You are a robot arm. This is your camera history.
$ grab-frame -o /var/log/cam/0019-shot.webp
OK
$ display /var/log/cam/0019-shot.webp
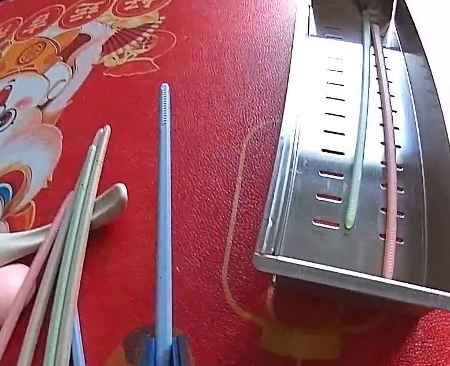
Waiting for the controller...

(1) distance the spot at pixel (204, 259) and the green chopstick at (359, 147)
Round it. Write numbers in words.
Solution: Twelve centimetres
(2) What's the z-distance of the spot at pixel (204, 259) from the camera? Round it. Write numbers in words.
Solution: Eighteen centimetres
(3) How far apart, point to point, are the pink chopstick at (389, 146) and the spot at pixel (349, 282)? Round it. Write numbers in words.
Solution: Eleven centimetres
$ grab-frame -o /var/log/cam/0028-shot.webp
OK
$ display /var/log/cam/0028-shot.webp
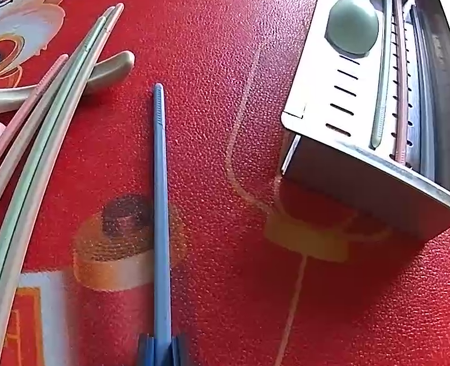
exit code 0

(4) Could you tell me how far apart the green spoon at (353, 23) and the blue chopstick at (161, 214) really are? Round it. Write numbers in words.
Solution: Eighteen centimetres
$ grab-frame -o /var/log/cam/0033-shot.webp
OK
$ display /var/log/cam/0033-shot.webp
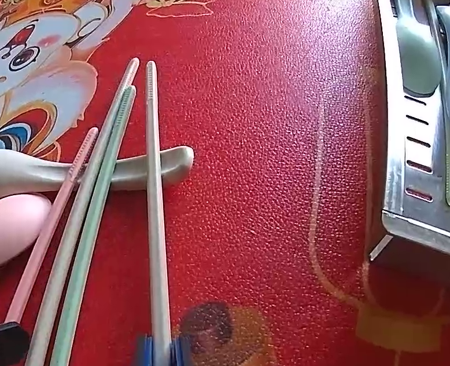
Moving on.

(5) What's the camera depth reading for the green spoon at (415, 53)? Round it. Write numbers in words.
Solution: Eighteen centimetres
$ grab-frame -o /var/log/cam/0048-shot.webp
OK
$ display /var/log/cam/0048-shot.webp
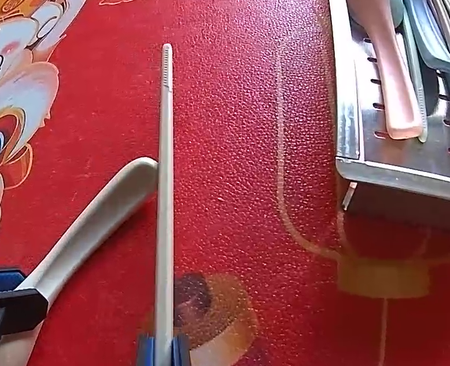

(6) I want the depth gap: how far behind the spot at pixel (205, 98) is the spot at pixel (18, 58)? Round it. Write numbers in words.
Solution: Five centimetres
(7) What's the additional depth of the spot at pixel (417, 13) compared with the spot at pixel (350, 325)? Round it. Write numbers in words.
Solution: Five centimetres
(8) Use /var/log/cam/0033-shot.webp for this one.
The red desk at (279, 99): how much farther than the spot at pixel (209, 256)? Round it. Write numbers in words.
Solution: Four centimetres
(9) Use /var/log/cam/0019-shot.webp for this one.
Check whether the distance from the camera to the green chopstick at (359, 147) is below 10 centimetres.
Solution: Nope
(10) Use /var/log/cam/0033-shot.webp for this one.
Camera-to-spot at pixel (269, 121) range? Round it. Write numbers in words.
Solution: Eighteen centimetres
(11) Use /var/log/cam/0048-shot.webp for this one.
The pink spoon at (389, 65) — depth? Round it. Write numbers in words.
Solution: Sixteen centimetres
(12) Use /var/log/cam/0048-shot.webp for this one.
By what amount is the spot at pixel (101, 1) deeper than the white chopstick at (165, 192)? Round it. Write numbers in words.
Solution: Ten centimetres
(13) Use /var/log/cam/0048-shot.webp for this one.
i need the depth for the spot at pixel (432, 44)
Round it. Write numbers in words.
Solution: Fifteen centimetres
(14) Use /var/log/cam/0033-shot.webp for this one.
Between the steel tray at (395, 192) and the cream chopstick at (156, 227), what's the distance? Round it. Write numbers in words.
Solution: Nine centimetres
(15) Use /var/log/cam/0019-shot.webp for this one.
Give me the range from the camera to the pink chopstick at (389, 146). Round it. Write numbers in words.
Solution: Twenty-one centimetres
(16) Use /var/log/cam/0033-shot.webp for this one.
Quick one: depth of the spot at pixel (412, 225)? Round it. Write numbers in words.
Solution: Ten centimetres
